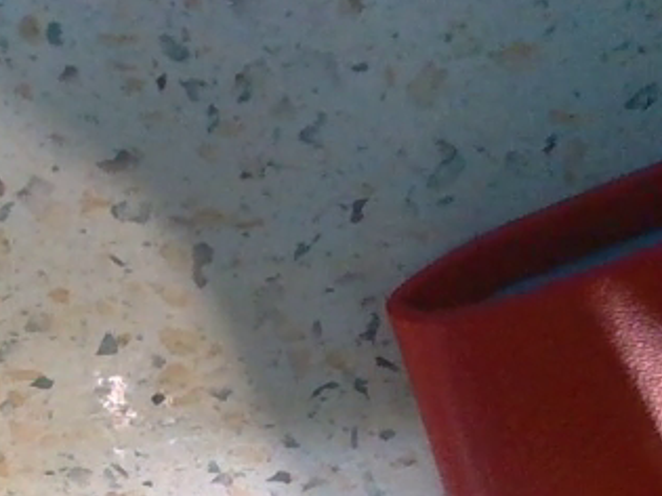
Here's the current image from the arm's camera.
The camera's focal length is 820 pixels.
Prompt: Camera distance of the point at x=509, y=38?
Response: The depth is 83 mm.

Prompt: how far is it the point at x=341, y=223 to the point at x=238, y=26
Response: I get 23 mm.

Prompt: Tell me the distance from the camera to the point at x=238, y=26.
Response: 77 mm from the camera.

